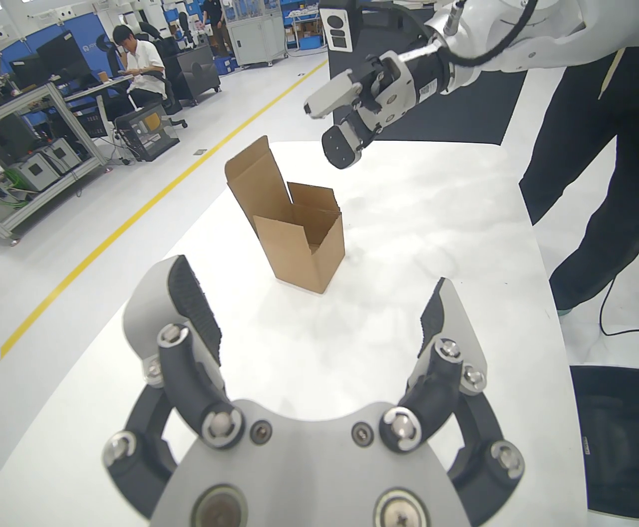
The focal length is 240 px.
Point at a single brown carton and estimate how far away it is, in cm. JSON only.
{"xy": [305, 254], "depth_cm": 28.6}
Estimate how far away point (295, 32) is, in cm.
460.8
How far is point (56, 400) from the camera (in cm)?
28.8
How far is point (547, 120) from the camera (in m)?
0.66
